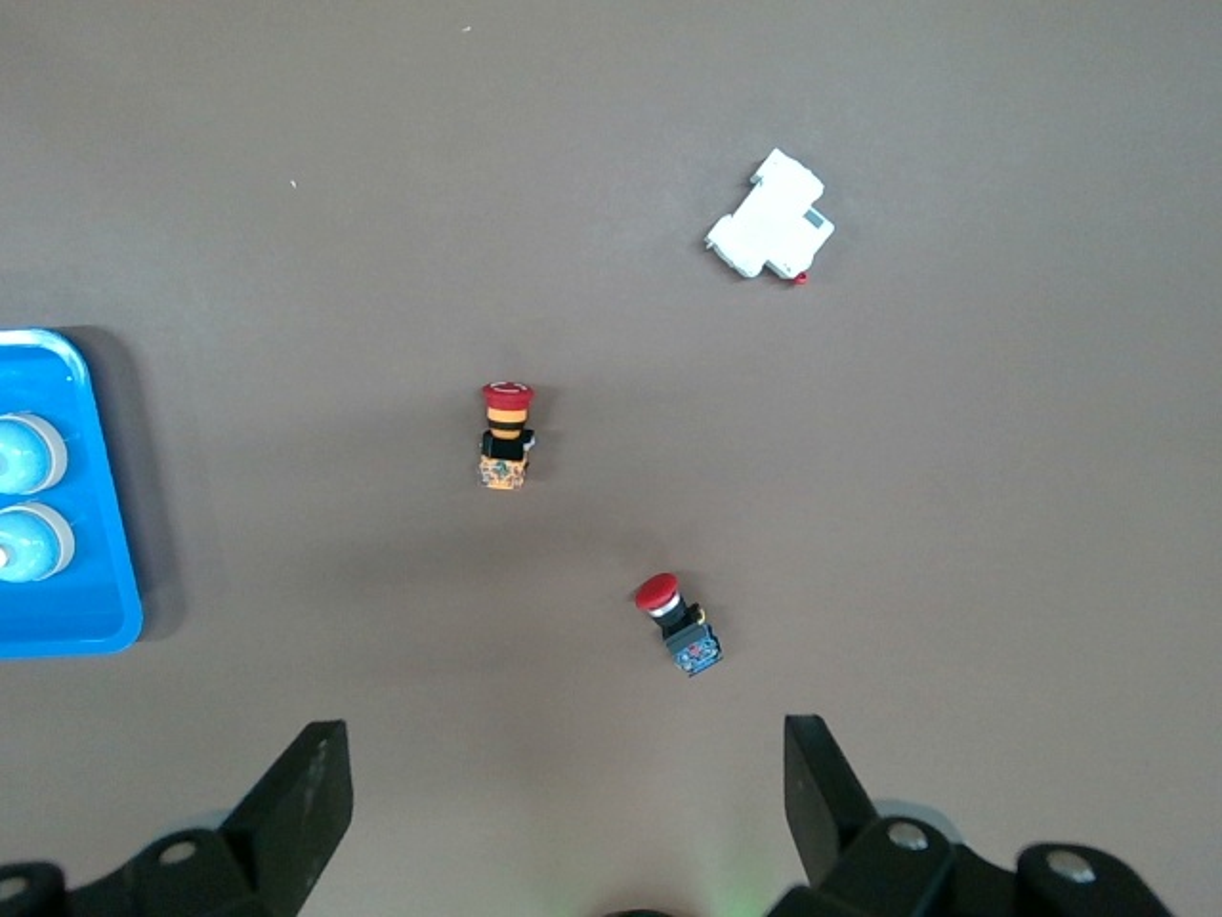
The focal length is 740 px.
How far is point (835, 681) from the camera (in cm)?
61.4
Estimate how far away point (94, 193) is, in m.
0.545
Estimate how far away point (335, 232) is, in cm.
54.6
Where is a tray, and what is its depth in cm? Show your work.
Pixel: (107, 556)
Opposite edges: (71, 344), (71, 654)
Span in pixels = 654 - 344 = 310 px
True span ≈ 25.1 cm
Depth = focal length * true span / span in pixels = 740 * 25.1 / 310 = 59.9 cm
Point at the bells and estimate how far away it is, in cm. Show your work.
Pixel: (25, 453)
Opposite edges: (34, 415), (34, 493)
Span in pixels = 493 - 415 = 78 px
True span ≈ 6.1 cm
Depth = focal length * true span / span in pixels = 740 * 6.1 / 78 = 57.9 cm
